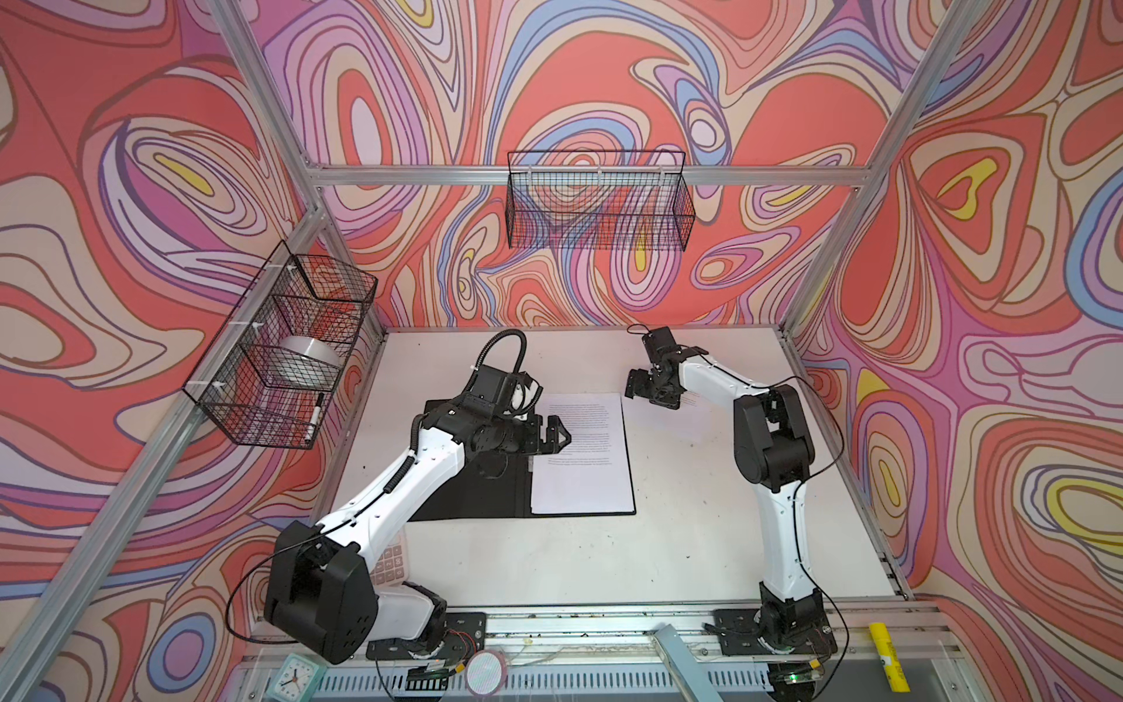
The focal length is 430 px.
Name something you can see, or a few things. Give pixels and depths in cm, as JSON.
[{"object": "white tape roll in basket", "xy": [313, 348], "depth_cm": 73.9}, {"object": "grey metal bar front", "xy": [671, 642], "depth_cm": 71.2}, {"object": "green alarm clock", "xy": [296, 673], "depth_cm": 69.2}, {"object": "pink tape roll", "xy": [482, 665], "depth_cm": 67.5}]
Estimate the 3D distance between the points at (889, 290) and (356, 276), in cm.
109.6
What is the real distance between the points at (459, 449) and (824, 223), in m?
1.022
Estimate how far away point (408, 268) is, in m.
1.118
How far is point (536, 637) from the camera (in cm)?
76.0
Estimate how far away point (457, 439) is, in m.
0.553
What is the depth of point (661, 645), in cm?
70.5
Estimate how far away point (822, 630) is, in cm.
75.1
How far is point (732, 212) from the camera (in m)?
1.026
